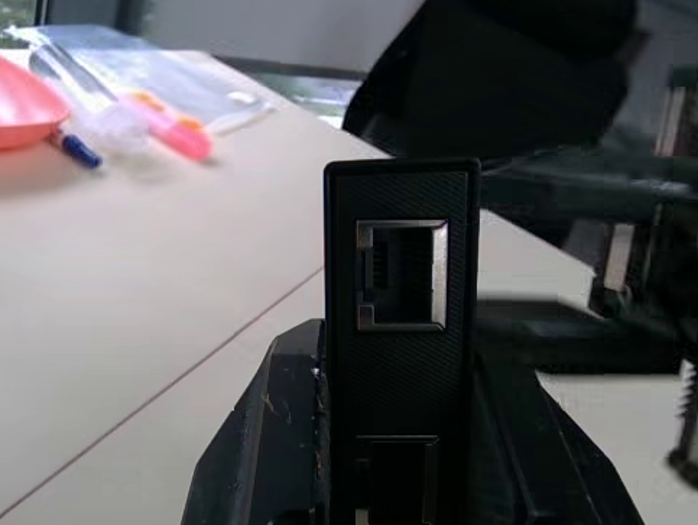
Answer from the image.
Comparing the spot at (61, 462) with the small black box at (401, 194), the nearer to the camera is the small black box at (401, 194).
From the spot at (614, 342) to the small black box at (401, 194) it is 3 in.
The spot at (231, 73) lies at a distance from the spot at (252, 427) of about 27 in.
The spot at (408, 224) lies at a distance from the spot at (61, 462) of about 8 in.
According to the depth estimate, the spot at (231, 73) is 27 in from the camera.
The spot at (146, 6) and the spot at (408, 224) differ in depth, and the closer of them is the spot at (408, 224).
